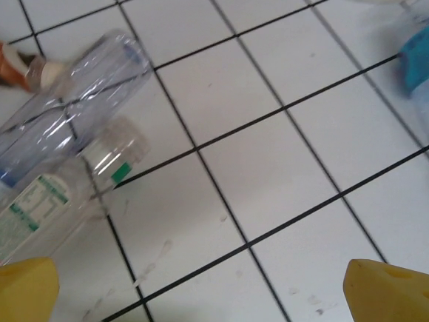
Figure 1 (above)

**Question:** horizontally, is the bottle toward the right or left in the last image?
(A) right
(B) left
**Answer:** B

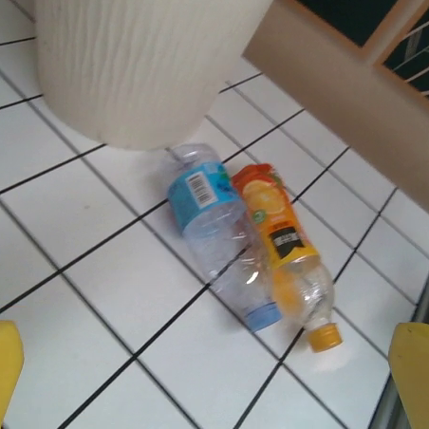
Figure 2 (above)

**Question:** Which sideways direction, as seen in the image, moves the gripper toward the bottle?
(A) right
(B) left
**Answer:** A

